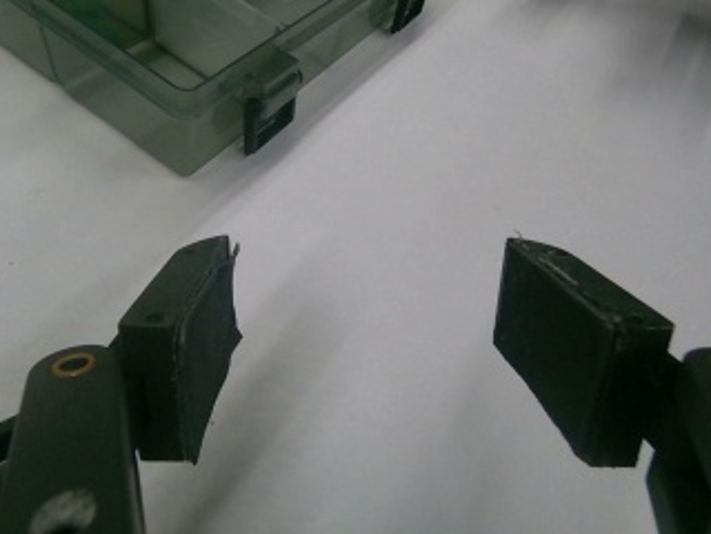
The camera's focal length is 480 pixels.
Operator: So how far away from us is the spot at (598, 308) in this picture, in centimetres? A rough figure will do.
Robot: approximately 8 centimetres
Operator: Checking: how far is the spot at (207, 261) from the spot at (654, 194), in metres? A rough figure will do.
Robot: approximately 0.23 metres
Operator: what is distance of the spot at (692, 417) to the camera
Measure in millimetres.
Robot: approximately 66 millimetres
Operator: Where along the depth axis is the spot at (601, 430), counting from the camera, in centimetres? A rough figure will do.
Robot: approximately 8 centimetres
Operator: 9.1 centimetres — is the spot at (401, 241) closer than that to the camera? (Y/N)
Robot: N
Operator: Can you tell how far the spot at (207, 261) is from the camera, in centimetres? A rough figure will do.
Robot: approximately 9 centimetres
